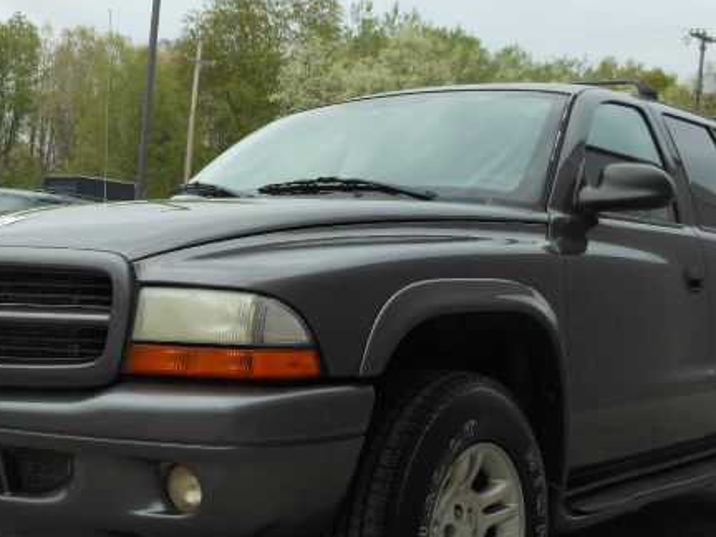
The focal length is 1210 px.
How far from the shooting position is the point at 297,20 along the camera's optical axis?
52831 millimetres

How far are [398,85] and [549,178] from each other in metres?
46.1

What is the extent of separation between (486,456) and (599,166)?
1308 mm

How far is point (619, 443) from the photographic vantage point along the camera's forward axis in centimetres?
395

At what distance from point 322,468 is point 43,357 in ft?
2.29

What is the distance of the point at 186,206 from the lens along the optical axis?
330cm

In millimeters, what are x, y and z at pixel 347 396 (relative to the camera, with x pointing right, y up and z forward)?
(-24, -290, 2739)

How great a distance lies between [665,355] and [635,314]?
0.27m

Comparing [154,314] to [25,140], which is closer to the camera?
[154,314]

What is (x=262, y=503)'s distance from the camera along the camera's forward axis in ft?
8.65

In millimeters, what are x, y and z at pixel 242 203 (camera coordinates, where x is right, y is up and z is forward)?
(-315, 179, 3309)

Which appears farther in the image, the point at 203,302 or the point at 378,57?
the point at 378,57

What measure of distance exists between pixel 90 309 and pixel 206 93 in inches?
1974

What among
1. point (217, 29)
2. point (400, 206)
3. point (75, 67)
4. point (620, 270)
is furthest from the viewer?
point (75, 67)

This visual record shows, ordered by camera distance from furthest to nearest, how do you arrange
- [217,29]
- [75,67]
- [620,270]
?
1. [75,67]
2. [217,29]
3. [620,270]

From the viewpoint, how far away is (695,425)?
4.43 m

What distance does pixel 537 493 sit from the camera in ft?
10.9

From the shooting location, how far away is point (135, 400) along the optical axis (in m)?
2.63

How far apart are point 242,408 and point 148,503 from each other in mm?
320

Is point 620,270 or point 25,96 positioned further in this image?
point 25,96

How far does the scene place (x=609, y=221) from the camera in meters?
3.96

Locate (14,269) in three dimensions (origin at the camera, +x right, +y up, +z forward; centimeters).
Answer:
(-81, 0, 284)

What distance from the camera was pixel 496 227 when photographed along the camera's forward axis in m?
3.48
